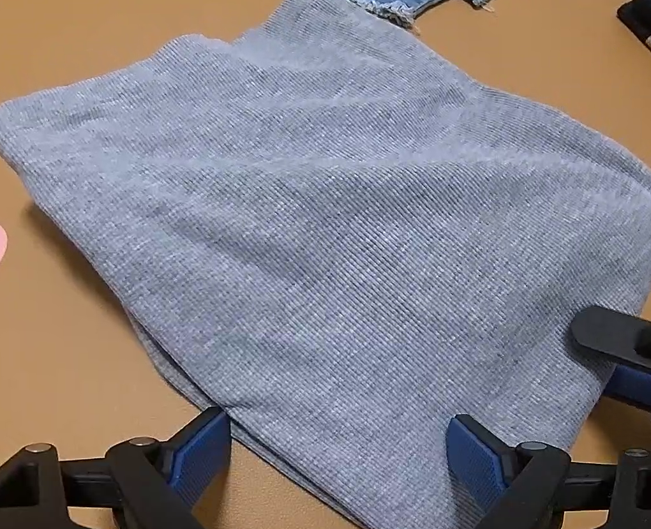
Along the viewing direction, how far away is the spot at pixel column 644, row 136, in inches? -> The spot at pixel column 644, row 136 sits about 9.6 inches away.
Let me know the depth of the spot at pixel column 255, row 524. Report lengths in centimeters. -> 13.0 centimeters from the camera.
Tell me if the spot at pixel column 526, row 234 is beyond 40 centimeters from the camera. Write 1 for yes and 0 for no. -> 0
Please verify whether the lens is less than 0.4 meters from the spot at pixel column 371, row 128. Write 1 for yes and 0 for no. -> 1
